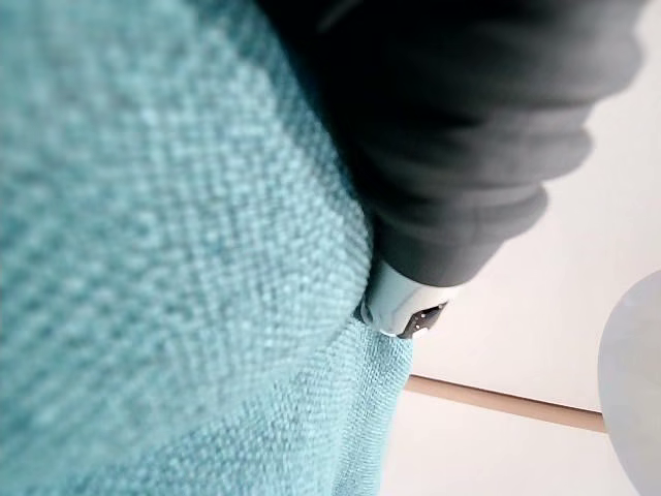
From the look of it, pixel [577, 143] is 6 centimeters from the camera.
From the viewpoint of this photo, pixel [272, 28] is 6 centimeters away.
The direct distance between pixel [410, 159] and pixel [385, 271] works out to 3 centimeters.
